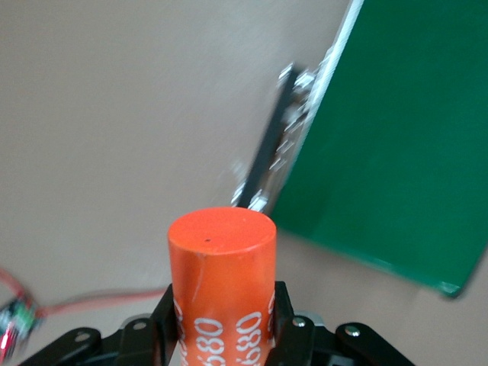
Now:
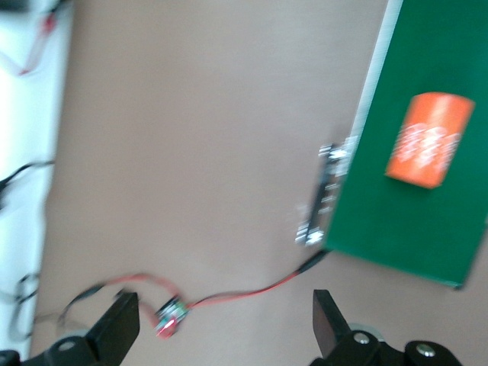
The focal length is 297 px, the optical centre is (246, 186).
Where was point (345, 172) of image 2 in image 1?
[320, 102]
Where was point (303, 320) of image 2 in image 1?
hidden
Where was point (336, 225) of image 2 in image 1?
[295, 189]
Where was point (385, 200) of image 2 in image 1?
[375, 154]
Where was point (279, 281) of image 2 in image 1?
hidden
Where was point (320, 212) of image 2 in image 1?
[272, 167]
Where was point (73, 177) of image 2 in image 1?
out of view
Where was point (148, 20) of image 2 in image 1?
out of view
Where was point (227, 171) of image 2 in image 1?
[127, 97]
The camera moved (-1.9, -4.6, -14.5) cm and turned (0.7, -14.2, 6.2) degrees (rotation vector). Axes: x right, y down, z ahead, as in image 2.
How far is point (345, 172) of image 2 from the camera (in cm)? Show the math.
Same point in image 1: (320, 102)
Lens distortion: small
Corrected for the turn = (320, 102) rotated by (-0.7, 14.2, -6.2) degrees = (394, 86)
Disparity in y = 86 − 172 = -86 px
Pixels from centre = 86 − 186 = -100 px
Depth = (focal length × move down − pixels from centre × move ahead) ÷ disparity = (297 × (-4.6) − (-100) × (-14.5)) ÷ (-86) = (-1366.2 − 1450) ÷ (-86) = -2816.2 ÷ (-86) = 32.7 cm
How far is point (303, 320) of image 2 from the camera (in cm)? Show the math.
Same point in image 1: hidden, so can't triangulate
Depth ≈ 42.8 cm
